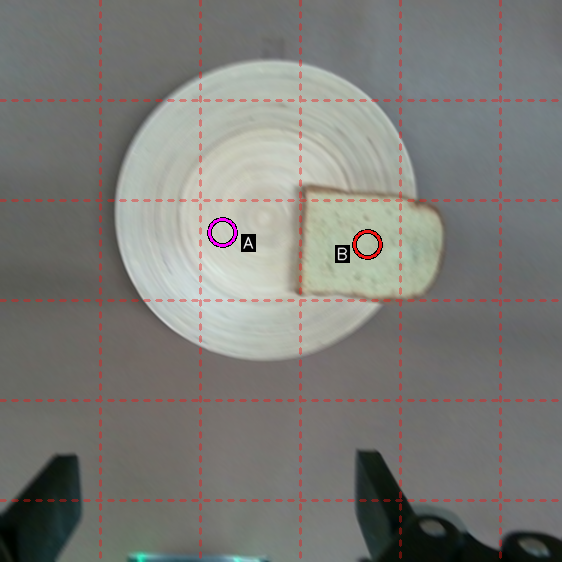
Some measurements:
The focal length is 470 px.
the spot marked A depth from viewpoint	0.50 m.
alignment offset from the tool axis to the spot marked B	0.13 m right, 0.08 m up.
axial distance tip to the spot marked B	0.32 m.
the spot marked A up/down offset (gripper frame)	0.09 m up.
